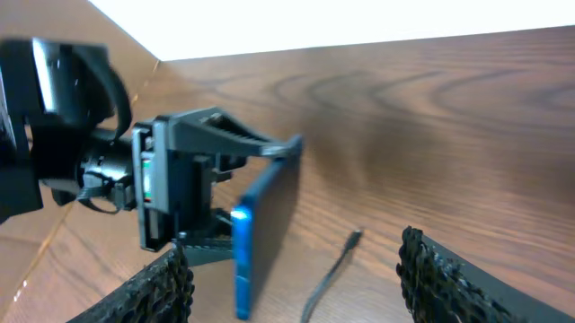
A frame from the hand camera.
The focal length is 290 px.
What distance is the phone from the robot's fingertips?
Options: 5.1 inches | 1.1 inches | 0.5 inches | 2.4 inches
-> 2.4 inches
